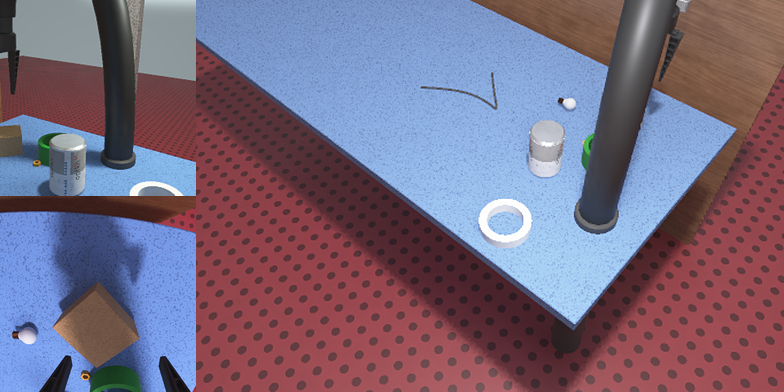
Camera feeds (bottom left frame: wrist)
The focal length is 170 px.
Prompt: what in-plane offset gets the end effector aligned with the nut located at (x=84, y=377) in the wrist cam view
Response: Relative to where the gripper currently aims, the nut located at (x=84, y=377) lies 6 centimetres to the left and 15 centimetres down.

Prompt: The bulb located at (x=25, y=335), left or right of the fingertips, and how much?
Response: The lateral offset of the bulb located at (x=25, y=335) from the gripper fingertips is 14 centimetres to the left.

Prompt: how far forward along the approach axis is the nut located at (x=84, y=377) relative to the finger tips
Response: Measured along the approach axis, the fingertips are short of the nut located at (x=84, y=377) by 13 centimetres.

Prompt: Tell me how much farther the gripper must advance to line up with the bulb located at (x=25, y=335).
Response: Along the gripper's pointing direction, the bulb located at (x=25, y=335) lies ahead of the fingertips by 10 centimetres.

